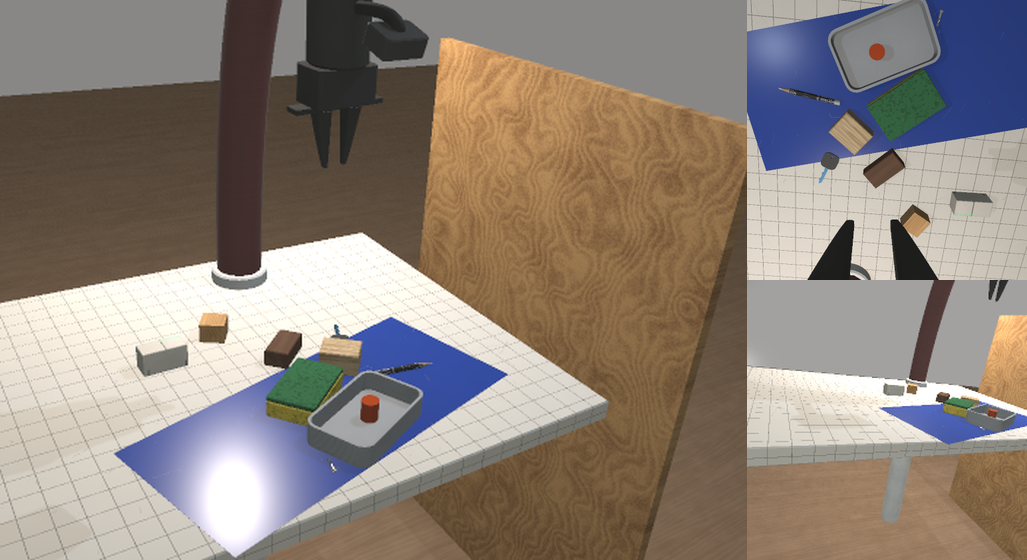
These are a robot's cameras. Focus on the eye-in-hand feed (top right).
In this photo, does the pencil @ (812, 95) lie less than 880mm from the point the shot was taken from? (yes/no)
yes
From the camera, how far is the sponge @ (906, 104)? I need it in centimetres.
approximately 41.9cm
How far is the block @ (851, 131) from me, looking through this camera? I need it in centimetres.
approximately 42.5cm
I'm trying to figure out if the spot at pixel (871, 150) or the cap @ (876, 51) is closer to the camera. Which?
the cap @ (876, 51)
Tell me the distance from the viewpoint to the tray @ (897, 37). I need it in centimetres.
approximately 41.7cm
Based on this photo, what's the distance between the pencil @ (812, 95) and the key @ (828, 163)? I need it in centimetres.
approximately 11.4cm
